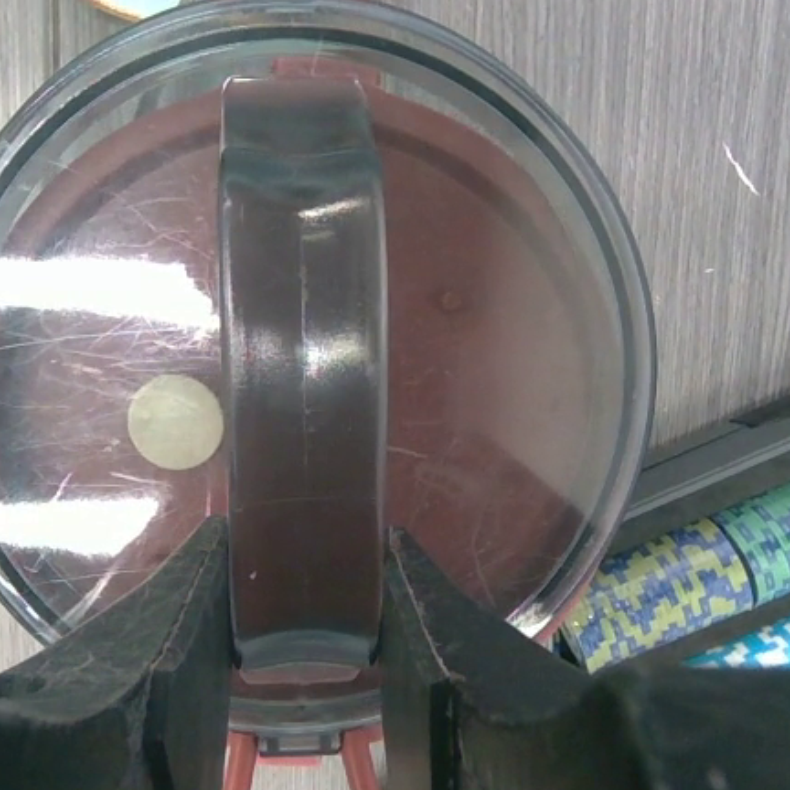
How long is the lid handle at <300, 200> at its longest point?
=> It measures roughly 10.2 centimeters.
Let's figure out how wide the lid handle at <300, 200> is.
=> 2.3 centimeters or so.
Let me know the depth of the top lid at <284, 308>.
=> It's roughly 11.3 centimeters from the lens.
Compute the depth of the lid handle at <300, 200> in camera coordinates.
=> Around 11.2 centimeters.
